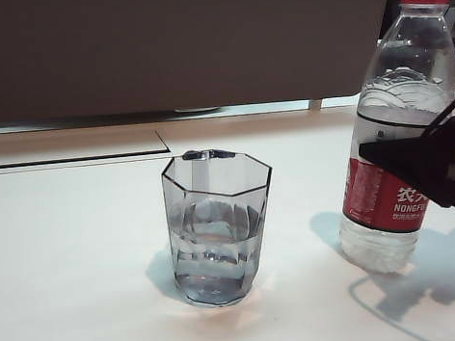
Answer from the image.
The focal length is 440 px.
Prompt: What's the real length of the faceted grey mug at column 215, row 233, longest dimension (metres)? Roughly is fine.
Response: 0.12 m

Prompt: If I'm looking through this camera, how far away is the bottle at column 396, row 89 (metres)? Roughly is fine.
Response: 0.32 m

Prompt: How wide does the hand have to open to take the faceted grey mug at column 215, row 233 (metres)? Roughly is fine.
Response: 0.07 m

Prompt: what is distance of the faceted grey mug at column 215, row 233 to the camera
(in metres) Roughly is fine.
Response: 0.30 m

